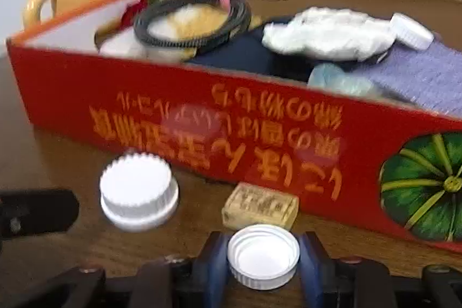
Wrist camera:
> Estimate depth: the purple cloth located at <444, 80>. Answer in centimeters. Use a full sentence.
In this image, the depth of the purple cloth located at <444, 80> is roughly 19.3 cm.
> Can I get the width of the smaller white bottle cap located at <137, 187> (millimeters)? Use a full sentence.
The real width of the smaller white bottle cap located at <137, 187> is roughly 39 mm.
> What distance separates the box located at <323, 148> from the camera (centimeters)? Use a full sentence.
The distance between the lens and the box located at <323, 148> is 17.0 cm.
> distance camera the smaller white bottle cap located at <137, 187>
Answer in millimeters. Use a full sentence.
Looking through the camera, the smaller white bottle cap located at <137, 187> is about 192 mm away.
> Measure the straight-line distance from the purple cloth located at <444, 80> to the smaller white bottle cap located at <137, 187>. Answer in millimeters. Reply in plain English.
Straight-line distance, the purple cloth located at <444, 80> to the smaller white bottle cap located at <137, 187>: 165 mm.
